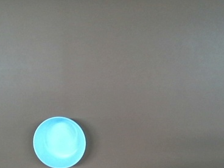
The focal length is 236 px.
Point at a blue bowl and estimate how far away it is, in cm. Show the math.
Location: (59, 143)
Edges: (33, 142), (86, 142)
Size in the image = 86 - 33 = 53 px
True size ≈ 12.3 cm
Depth = focal length · true size / size in the image = 236 · 12.3 / 53 = 54.8 cm
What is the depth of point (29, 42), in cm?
55.5
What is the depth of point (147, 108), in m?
0.56
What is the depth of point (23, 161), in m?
0.59
